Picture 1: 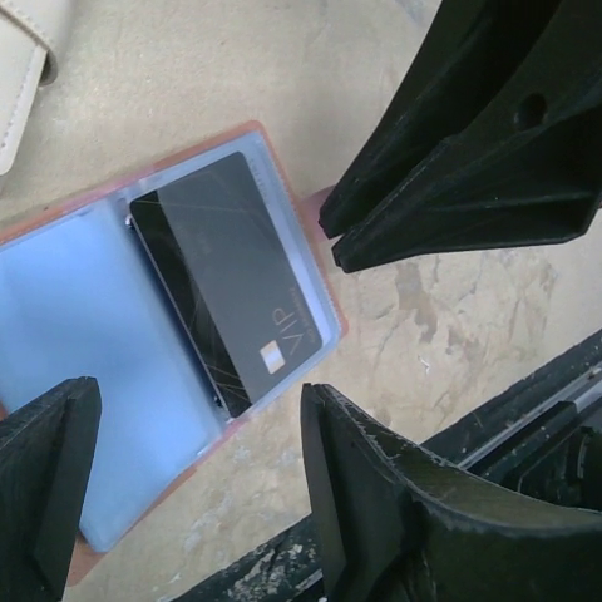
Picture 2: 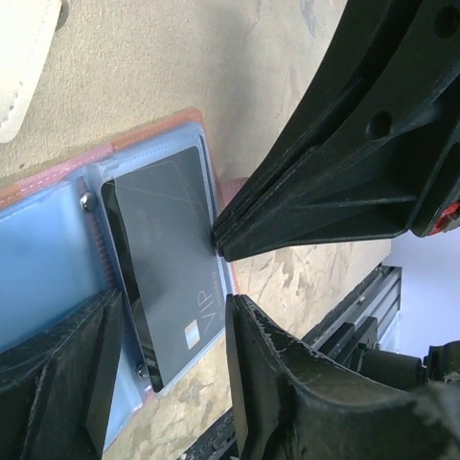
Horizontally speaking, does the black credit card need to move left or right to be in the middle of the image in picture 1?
right
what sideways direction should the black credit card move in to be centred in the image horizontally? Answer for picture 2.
right
